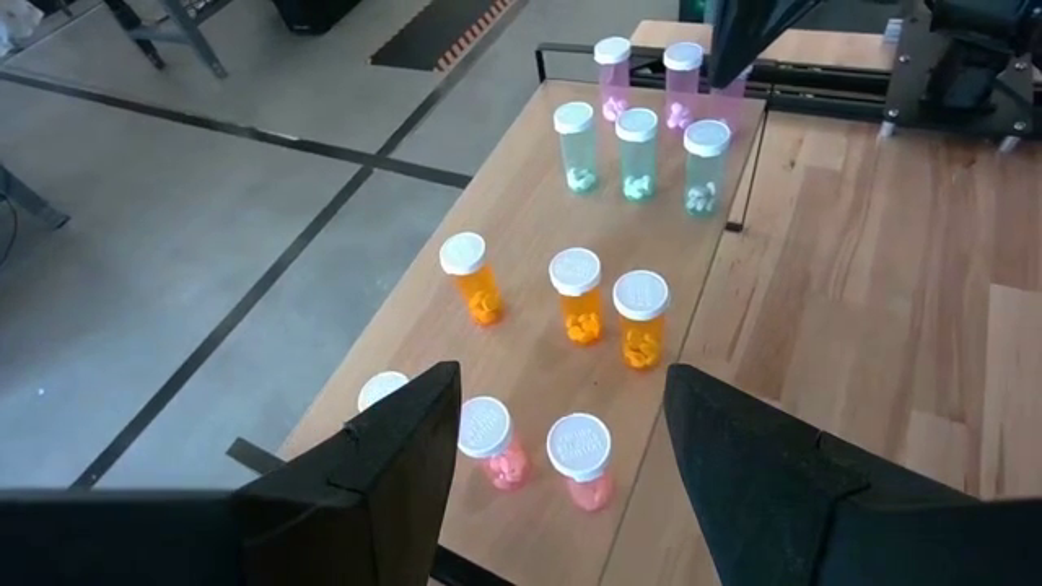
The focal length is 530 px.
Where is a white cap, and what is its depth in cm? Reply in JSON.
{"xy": [580, 437], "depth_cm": 22.2}
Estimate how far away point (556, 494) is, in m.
0.267
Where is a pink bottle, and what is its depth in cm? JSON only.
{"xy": [490, 445], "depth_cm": 22.9}
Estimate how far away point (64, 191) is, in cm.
256.2
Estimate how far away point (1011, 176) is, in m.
0.512
